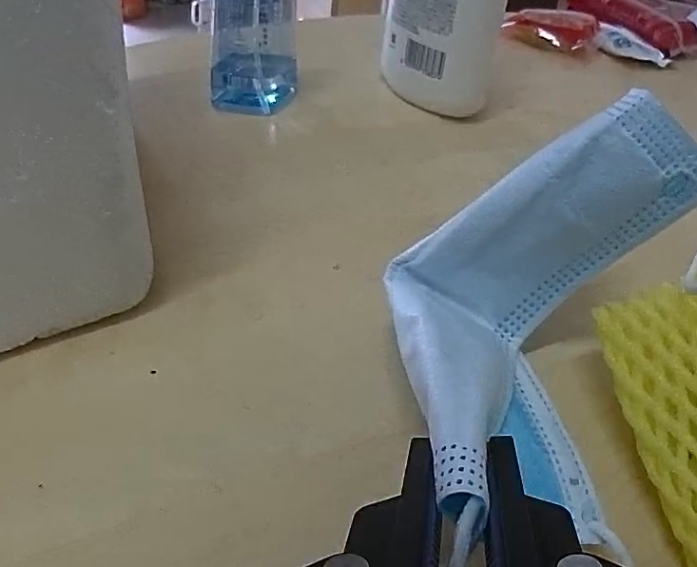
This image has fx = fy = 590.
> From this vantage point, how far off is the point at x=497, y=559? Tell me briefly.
The depth of the point at x=497, y=559 is 8.0 cm.
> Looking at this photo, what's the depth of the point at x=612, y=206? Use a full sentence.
The point at x=612, y=206 appears at a camera distance of 13.9 cm.
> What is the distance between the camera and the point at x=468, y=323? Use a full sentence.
The z-distance from the camera to the point at x=468, y=323 is 15.6 cm.
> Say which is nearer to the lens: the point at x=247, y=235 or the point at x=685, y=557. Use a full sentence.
Measured from the camera, the closer of the point at x=247, y=235 and the point at x=685, y=557 is the point at x=685, y=557.
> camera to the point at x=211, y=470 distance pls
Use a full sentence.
From the lens, the point at x=211, y=470 is about 15.0 cm away.
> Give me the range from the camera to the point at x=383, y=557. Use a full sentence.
The image puts the point at x=383, y=557 at a depth of 8.4 cm.
